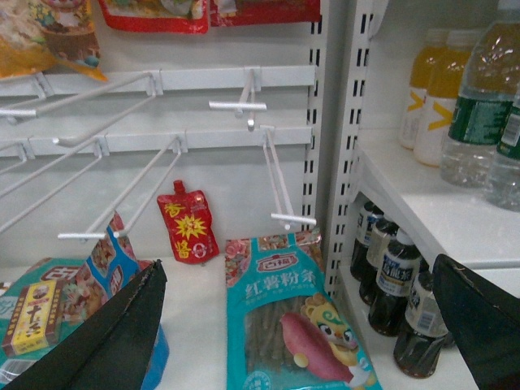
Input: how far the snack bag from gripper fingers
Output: 405 millimetres.
